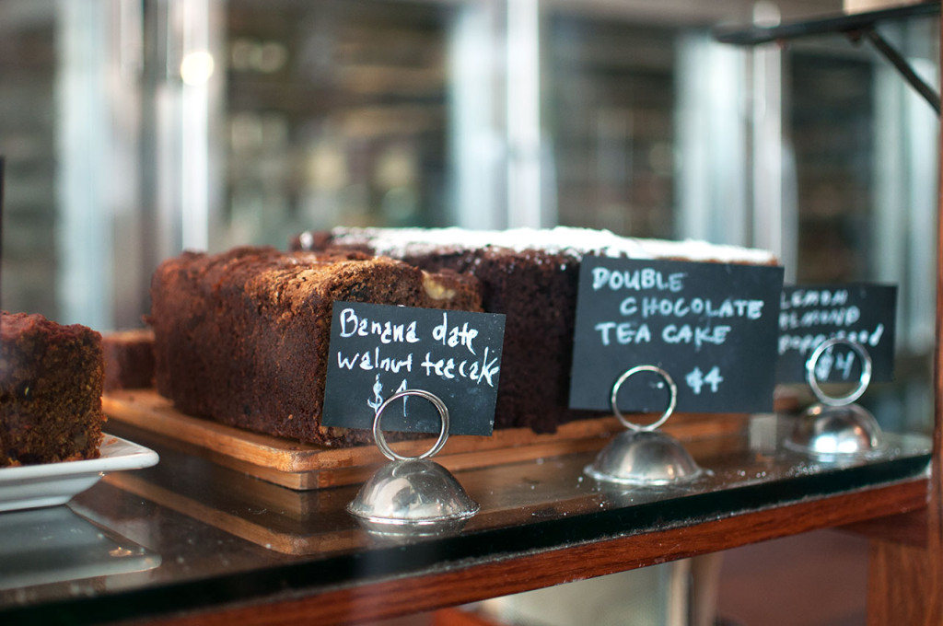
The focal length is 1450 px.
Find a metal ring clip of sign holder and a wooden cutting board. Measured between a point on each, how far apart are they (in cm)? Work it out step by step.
Metal ring clip of sign holder: at (411, 485), depth ~ 50.2 cm
Wooden cutting board: at (366, 460), depth ~ 55.8 cm
Gap across the image ~ 2.0 cm
Depth gap = 55.8 - 50.2 = 5.6 cm
Distance = sqrt(gap across the image**2 + depth gap**2) = sqrt(2.0**2 + 5.6**2) = 5.9 cm
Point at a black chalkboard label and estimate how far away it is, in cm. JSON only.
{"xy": [675, 335], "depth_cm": 59.7}
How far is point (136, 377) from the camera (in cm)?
70.0
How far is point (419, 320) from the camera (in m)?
0.520
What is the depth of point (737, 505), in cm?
55.1
